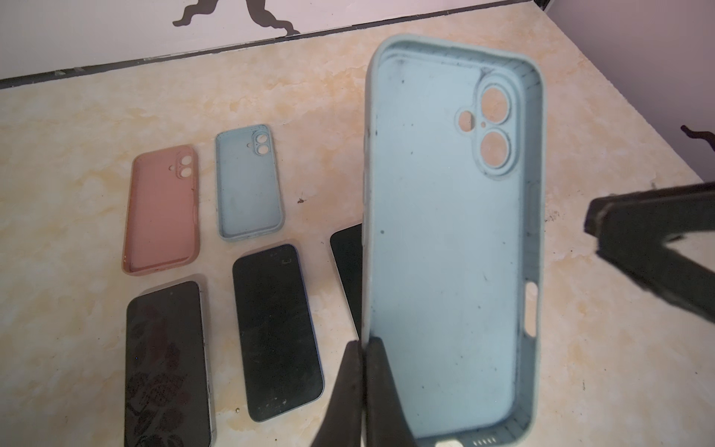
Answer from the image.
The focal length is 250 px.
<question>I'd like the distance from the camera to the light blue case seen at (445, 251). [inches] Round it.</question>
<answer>4 in</answer>
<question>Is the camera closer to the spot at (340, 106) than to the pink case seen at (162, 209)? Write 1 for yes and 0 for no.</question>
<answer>0</answer>
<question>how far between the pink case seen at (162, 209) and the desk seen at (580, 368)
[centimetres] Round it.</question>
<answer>50 cm</answer>
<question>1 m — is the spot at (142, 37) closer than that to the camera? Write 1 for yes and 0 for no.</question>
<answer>1</answer>
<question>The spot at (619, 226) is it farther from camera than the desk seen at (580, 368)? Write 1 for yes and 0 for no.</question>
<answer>0</answer>
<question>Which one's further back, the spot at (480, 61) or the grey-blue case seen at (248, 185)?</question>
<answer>the grey-blue case seen at (248, 185)</answer>
